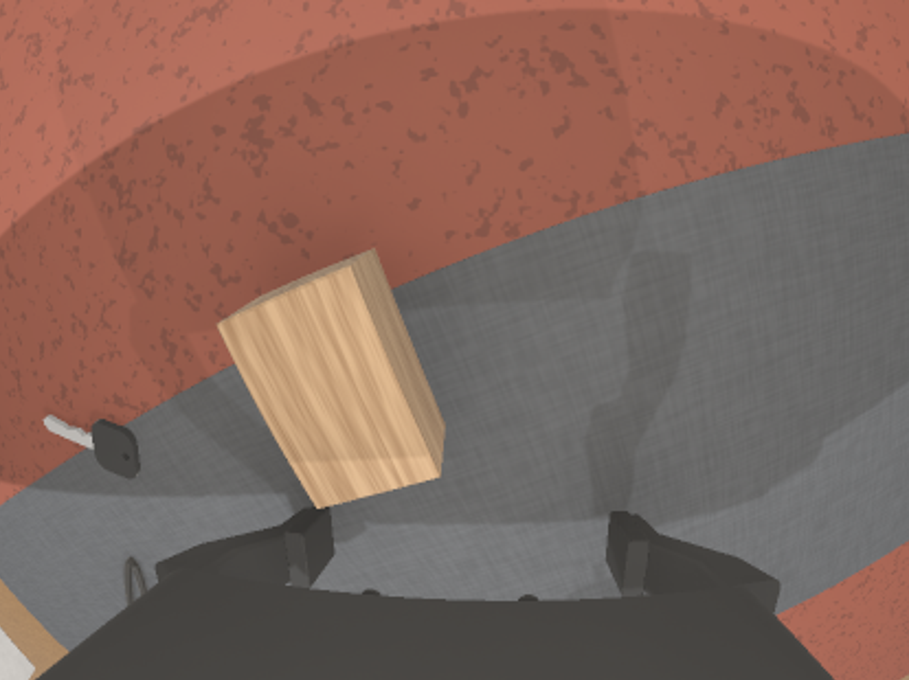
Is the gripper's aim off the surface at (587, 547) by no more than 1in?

Nope.

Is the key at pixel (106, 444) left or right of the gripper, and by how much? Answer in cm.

Left: 14.4cm.

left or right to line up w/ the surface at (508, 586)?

Right.

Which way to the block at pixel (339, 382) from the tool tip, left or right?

Left.

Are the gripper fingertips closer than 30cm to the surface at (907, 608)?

Nope.

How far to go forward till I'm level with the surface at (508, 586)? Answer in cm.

Approx. 1.9cm.

